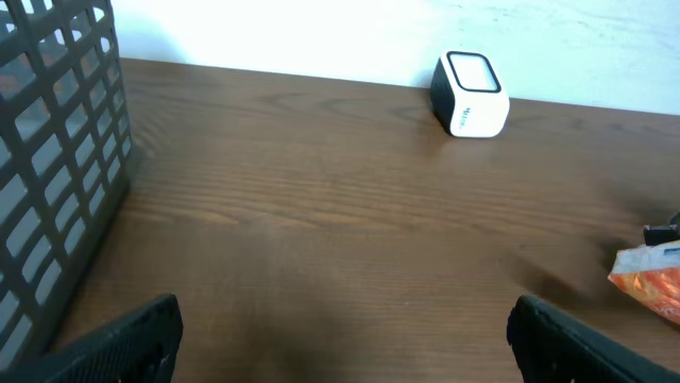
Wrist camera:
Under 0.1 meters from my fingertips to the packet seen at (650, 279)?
no
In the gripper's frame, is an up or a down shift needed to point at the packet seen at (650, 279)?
down
